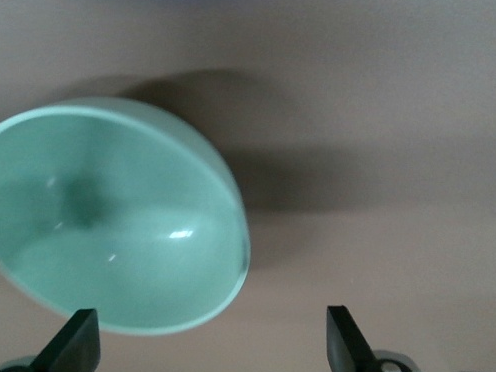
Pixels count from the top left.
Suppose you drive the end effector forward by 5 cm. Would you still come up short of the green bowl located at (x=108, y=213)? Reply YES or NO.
YES.
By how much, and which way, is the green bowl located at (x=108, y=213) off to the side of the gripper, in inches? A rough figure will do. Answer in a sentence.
Lining my fingers up with the green bowl located at (x=108, y=213) takes a sideways move of 3 in left.
